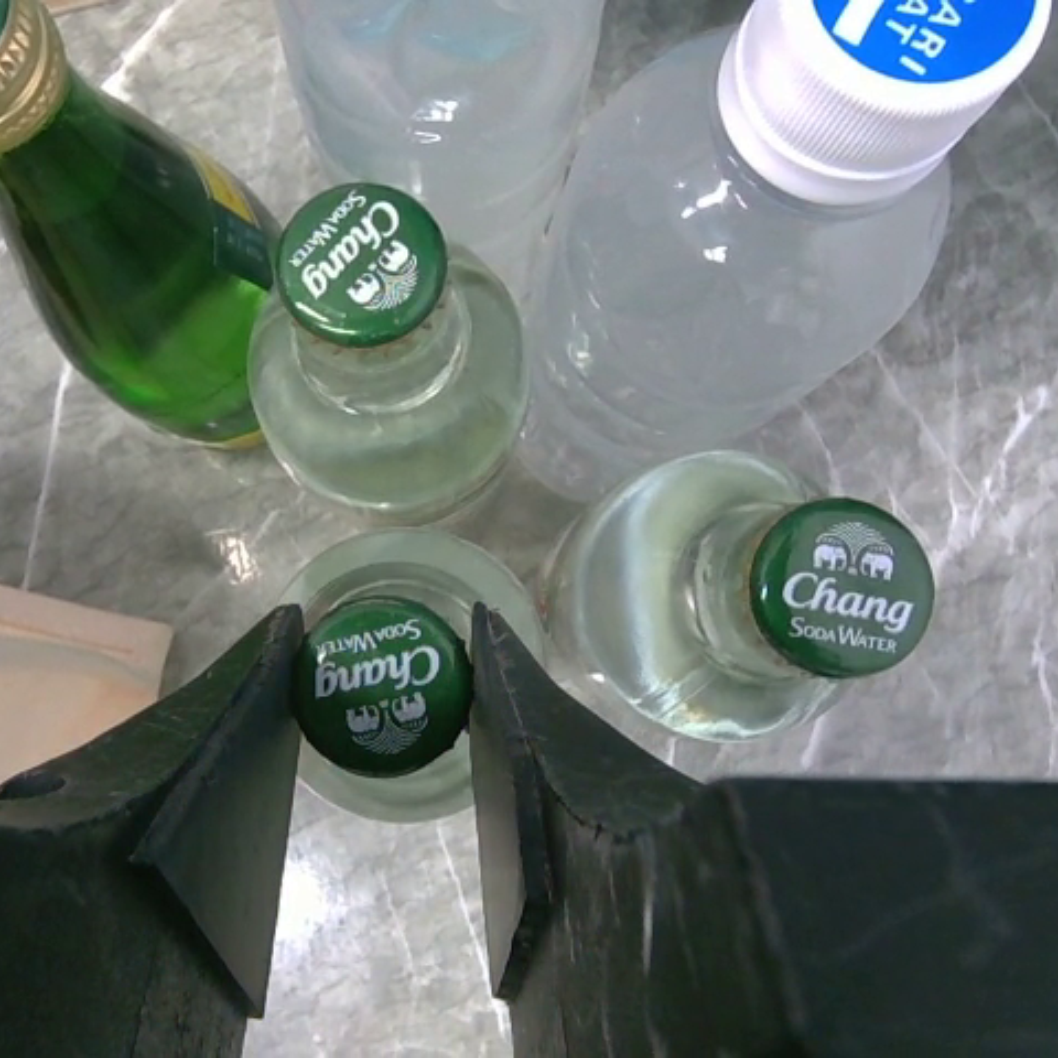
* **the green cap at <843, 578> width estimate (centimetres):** 2.6
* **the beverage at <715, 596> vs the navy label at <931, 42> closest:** navy label
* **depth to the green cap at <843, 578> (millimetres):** 125
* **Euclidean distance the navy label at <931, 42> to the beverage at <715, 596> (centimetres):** 8.1
